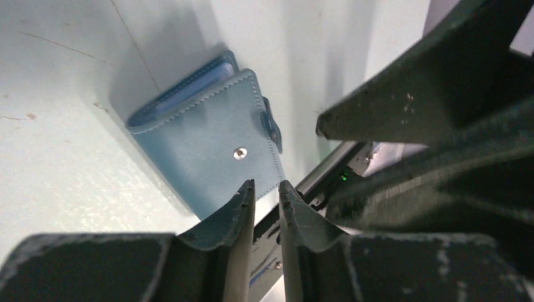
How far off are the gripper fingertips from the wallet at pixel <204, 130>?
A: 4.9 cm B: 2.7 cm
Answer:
A
